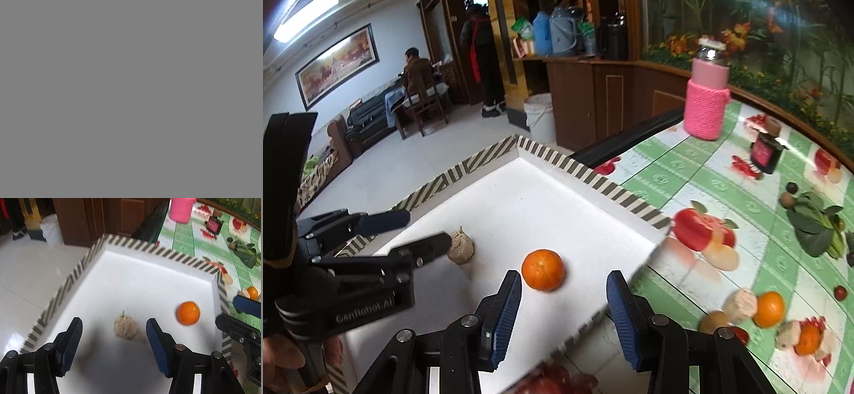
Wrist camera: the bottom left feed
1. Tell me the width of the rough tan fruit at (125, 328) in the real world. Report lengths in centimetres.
3.1 cm
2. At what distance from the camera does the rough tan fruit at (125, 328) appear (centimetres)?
15.6 cm
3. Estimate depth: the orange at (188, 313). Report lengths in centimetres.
15.0 cm
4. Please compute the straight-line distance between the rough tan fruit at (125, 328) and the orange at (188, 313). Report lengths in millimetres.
81 mm
